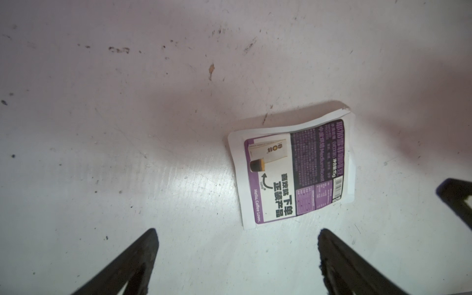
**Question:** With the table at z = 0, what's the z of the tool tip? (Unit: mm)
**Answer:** 55 millimeters.

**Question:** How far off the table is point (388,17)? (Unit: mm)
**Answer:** 0 millimeters.

